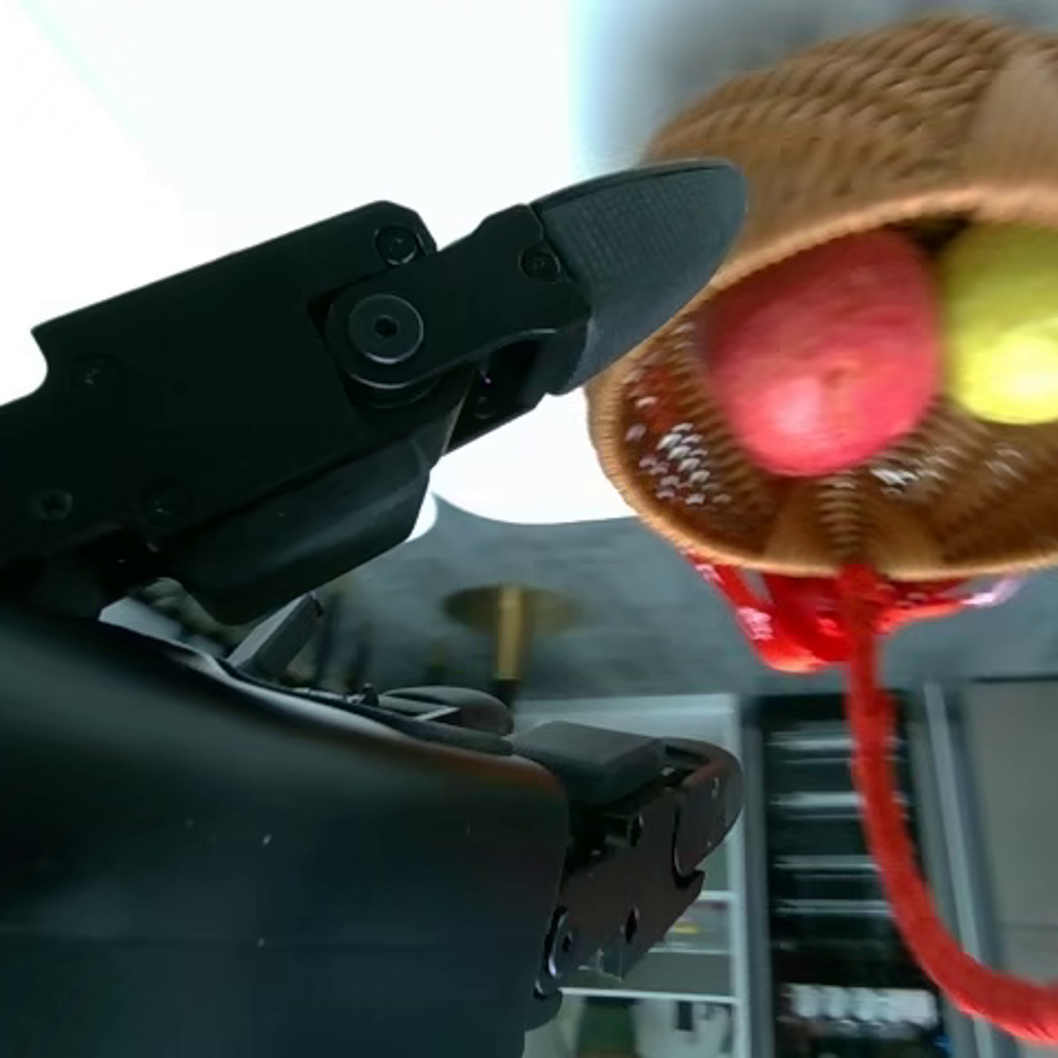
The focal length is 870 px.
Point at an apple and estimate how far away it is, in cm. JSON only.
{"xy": [821, 353], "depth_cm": 21.3}
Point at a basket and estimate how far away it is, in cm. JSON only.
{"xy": [900, 133], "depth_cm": 15.6}
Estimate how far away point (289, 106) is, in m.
0.242
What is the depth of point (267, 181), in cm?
26.6
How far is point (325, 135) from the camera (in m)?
0.251
